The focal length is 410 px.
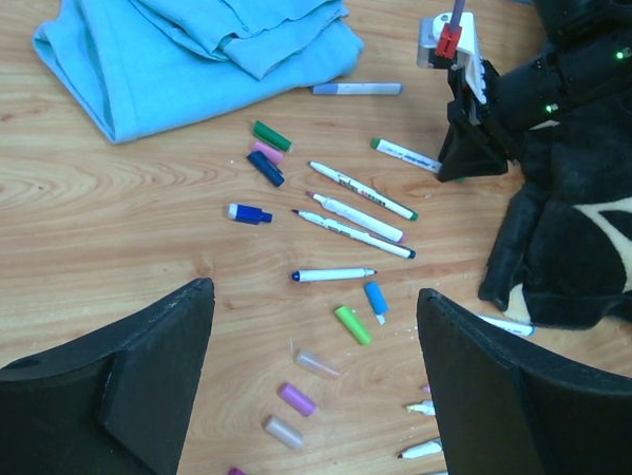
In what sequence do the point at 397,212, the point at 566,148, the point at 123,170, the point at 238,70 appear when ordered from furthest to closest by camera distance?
the point at 566,148, the point at 397,212, the point at 238,70, the point at 123,170

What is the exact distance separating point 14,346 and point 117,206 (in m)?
0.127

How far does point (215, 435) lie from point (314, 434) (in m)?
0.081

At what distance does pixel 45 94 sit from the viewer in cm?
35.6

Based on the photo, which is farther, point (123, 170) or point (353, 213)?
point (353, 213)

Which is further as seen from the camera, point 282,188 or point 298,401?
point 282,188

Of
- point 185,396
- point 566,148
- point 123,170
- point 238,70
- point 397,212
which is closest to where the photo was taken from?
point 185,396

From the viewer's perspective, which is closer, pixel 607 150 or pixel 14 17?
pixel 14 17

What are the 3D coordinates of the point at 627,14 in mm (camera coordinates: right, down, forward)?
(227, -163, 299)

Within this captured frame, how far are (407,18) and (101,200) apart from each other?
0.470 m

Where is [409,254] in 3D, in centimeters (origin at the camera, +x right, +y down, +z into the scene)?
(9.6, 1.8, 42.3)

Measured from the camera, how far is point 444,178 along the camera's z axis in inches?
18.56

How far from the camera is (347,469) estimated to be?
0.337 metres

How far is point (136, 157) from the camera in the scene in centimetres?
36.6

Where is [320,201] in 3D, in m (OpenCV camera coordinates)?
(0.004, -0.036, 0.411)

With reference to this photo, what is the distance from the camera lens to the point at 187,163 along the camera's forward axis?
38.1 cm

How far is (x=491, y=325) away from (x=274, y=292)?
277 mm

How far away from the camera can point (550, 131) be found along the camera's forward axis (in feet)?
1.714

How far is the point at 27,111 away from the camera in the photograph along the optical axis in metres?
0.346

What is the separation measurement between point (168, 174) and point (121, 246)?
77 mm

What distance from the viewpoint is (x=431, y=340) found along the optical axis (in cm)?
12.8

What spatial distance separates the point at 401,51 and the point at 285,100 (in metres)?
0.200

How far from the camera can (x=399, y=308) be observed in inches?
16.03
